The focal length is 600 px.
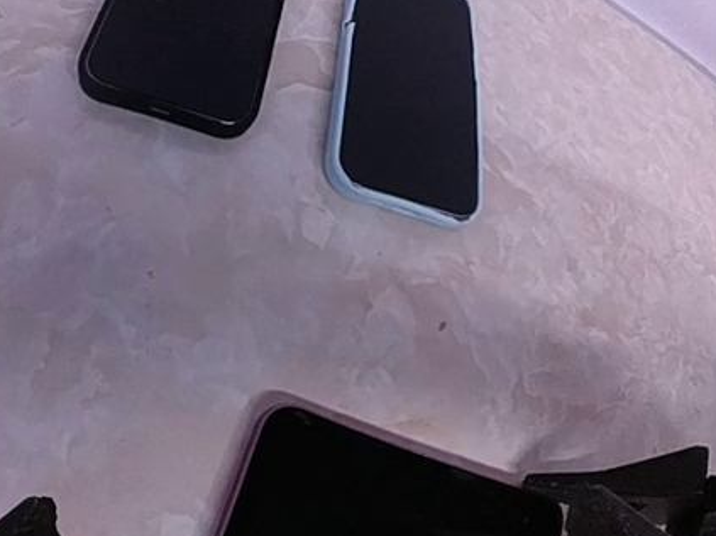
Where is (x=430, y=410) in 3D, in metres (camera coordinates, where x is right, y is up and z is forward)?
(0.030, -0.058, 0.241)

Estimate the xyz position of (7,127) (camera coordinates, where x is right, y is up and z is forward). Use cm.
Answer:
(-13.2, 5.2, 19.4)

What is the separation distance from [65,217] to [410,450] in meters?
0.15

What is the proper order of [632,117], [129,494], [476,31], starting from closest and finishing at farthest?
[129,494] → [476,31] → [632,117]

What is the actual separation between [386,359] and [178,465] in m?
0.09

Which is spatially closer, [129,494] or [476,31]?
[129,494]

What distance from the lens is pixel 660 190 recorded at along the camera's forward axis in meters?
0.37

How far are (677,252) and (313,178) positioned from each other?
25.9cm

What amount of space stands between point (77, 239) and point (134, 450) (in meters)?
0.08

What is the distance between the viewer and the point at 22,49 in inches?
8.06

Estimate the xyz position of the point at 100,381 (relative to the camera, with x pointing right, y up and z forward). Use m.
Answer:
(-0.086, -0.039, 0.187)

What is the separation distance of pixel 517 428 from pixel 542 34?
253 millimetres

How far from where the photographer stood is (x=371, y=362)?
0.23m

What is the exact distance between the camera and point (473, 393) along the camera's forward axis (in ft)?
0.83

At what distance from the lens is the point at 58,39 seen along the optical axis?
213 mm

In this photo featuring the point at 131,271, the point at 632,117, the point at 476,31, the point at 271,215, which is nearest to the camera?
the point at 131,271

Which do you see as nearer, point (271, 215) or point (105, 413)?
point (105, 413)

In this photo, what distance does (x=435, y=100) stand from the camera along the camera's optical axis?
277 mm

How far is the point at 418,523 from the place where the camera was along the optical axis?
216mm

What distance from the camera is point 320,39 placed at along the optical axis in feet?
0.90

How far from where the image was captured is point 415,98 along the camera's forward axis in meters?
0.27

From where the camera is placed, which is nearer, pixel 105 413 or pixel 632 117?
pixel 105 413

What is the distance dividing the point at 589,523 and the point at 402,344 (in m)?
0.15
